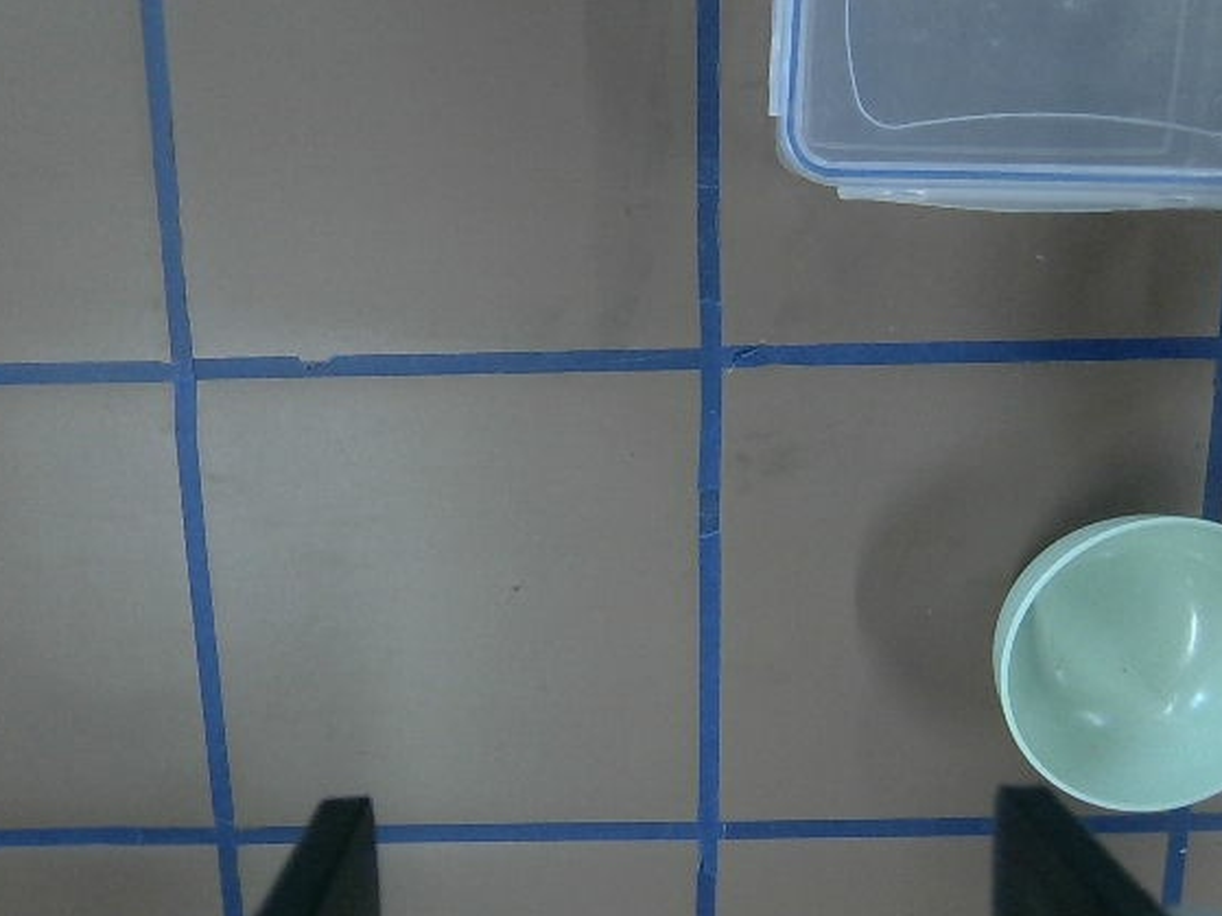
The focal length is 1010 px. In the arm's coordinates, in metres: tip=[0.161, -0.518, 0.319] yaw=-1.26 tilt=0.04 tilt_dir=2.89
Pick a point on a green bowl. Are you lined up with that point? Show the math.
Green bowl: at (1146, 650)
Spot straight below the gripper: (646, 483)
Error right in the picture ≈ 0.241 m
Error up in the picture ≈ -0.085 m
Picture right, in the arm's axes = (cos(yaw), sin(yaw)) = (cos(-1.26), sin(-1.26)) = (0.306, -0.952)
Picture up, in the arm's axes = (-sin(yaw), cos(yaw)) = (0.952, 0.306)
Move = error right × picture right + error up × picture up = 0.241 × (0.306, -0.952) + (-0.085) × (0.952, 0.306) = (-0.007, -0.255) m
Goal = tip + move = (0.161, -0.518) + (-0.007, -0.255) = (0.154, -0.773) m
Length of the move = √((-0.007)² + (-0.255)²) = 0.255 m
Lined up (within 0.02 m)? 0.255 ≥ 0.02, so no
